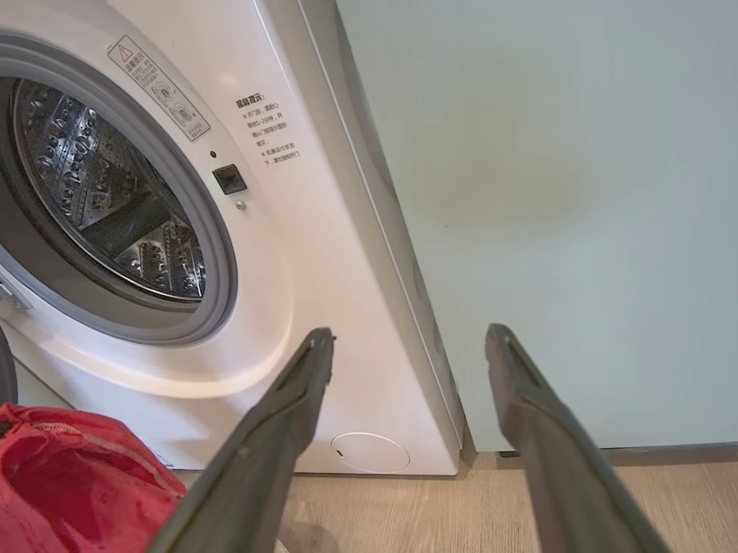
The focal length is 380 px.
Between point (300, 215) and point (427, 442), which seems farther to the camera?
point (427, 442)

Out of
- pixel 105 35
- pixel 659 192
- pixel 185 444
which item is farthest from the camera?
pixel 185 444

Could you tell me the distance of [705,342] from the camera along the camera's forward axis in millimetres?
305

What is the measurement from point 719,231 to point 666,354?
0.13m

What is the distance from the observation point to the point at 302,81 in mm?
250

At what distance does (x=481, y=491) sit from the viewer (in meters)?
0.52

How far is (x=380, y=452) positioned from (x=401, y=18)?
0.49 meters

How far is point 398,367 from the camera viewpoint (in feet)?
1.30

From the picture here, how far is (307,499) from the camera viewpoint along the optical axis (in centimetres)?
60.2

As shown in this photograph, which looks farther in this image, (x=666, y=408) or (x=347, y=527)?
(x=347, y=527)

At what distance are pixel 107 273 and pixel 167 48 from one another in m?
0.40

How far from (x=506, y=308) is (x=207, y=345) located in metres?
0.36

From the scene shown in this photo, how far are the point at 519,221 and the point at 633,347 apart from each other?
0.17 metres

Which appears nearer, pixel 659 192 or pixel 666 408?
pixel 659 192

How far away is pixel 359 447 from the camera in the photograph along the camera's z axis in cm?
52.0

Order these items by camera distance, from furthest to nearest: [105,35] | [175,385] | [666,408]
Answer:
[175,385]
[666,408]
[105,35]

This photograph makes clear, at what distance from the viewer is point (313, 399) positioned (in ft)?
0.27

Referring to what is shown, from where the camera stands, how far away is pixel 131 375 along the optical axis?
1.805 ft

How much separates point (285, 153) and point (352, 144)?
49 mm

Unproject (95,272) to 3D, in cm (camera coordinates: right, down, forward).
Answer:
(-36.9, -0.6, 54.0)

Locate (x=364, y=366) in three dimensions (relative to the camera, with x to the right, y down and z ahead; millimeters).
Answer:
(-4, 98, 408)

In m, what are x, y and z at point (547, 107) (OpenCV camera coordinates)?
(0.113, -0.107, 0.227)

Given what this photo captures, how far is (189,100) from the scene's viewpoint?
292mm
